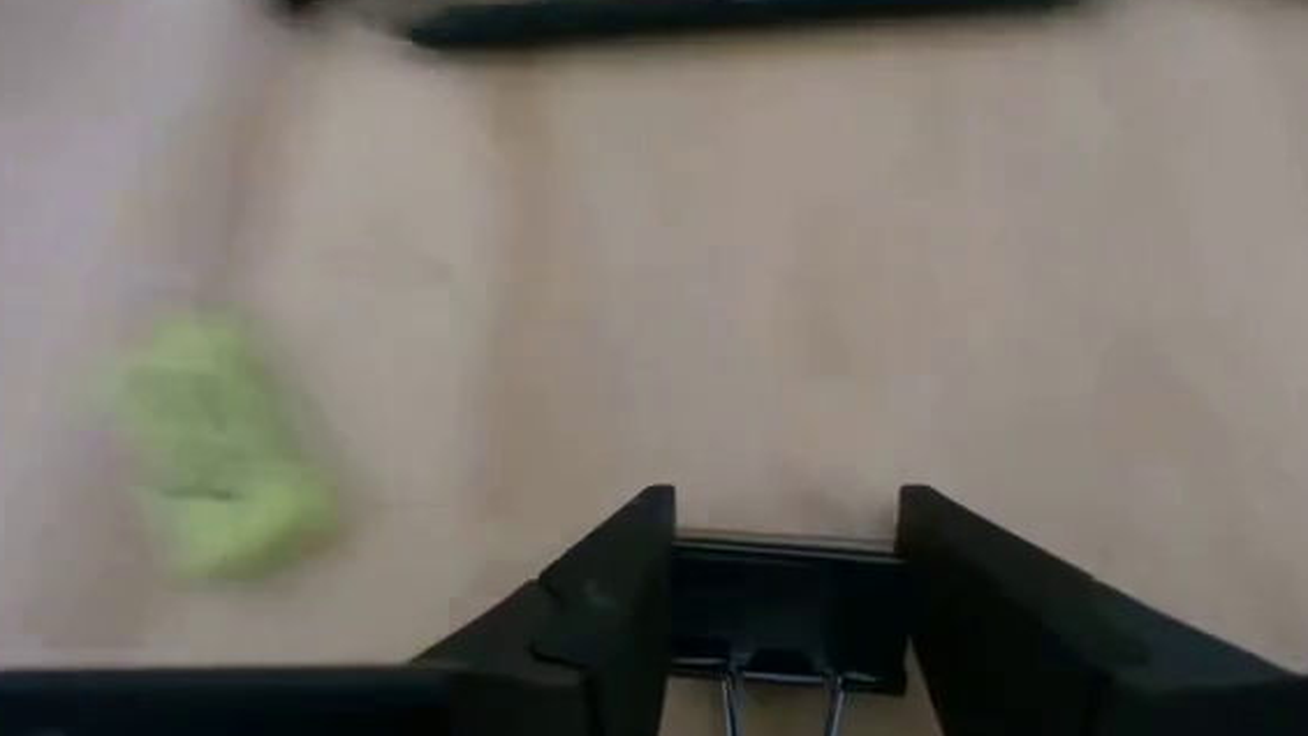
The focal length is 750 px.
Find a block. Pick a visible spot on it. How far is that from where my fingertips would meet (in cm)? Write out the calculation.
Where the fingertips would meet: at (785, 516), depth: about 10.9 cm
Block: at (211, 440), depth: about 12.0 cm
Forward = object depth - fingertip depth = 12.0 - 10.9 = 1.1 cm
Right of the fingertips: about -9.2 cm
Down from the fingertips: about -1.0 cm
Distance = sqrt(forward^2 + right^2 + down^2) = sqrt(1.1^2 + (-9.2)^2 + (-1.0)^2) = 9.3 cm
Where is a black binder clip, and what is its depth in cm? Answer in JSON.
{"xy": [783, 598], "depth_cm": 9.5}
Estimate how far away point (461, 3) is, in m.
0.149
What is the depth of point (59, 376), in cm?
12.8
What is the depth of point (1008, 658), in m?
0.071
